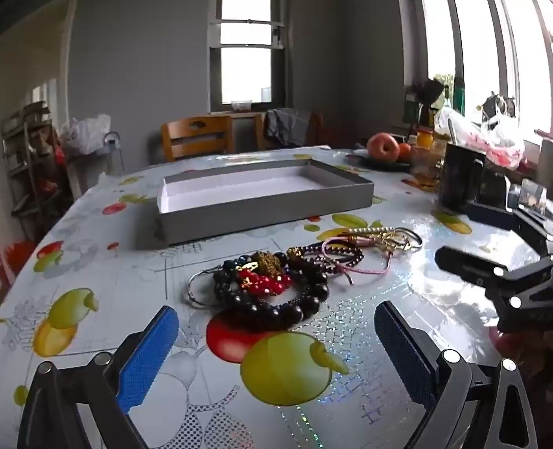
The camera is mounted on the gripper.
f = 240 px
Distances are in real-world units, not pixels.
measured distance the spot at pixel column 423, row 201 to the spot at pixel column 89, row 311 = 19.7 inches
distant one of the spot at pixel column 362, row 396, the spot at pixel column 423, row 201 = the spot at pixel column 423, row 201
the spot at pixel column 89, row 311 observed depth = 6.0 inches
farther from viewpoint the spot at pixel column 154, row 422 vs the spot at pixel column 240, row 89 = the spot at pixel column 240, row 89
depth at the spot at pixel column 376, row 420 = 3.4 inches
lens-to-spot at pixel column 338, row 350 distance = 5.2 inches
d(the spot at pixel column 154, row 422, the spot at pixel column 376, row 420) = 4.6 inches
